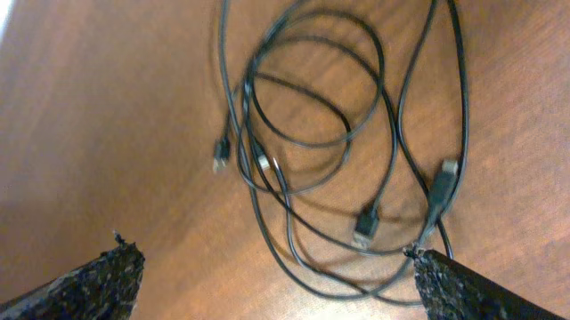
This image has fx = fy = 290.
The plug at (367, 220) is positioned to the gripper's right.
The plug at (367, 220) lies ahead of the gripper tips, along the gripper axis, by 3.9 inches.
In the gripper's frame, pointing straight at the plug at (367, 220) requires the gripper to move down.
